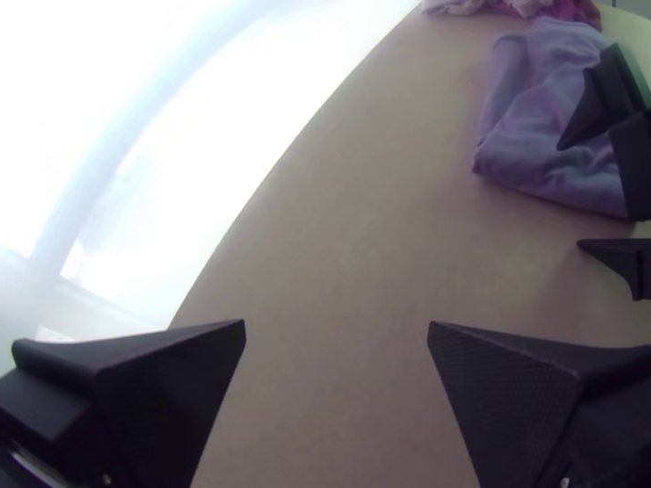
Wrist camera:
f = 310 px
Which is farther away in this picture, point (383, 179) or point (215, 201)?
Point (215, 201).
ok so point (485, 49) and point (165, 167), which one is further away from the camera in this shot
Point (165, 167).
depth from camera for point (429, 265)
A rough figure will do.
25 centimeters.
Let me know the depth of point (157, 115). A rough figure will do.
40 centimeters.
